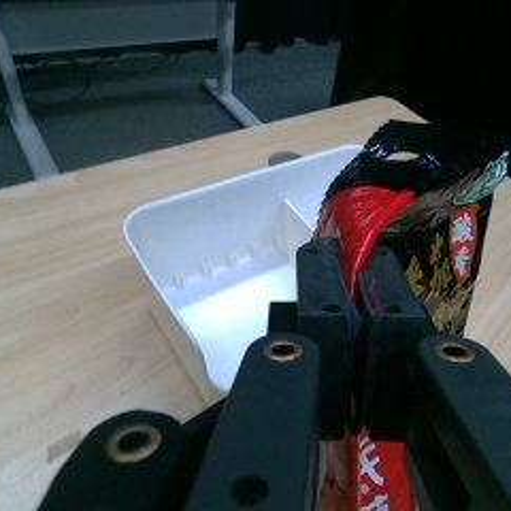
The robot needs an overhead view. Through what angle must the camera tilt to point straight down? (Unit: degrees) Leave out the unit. 44
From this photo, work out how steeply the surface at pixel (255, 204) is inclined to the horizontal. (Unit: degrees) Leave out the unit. 83
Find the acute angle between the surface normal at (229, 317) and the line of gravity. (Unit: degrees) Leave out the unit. 1
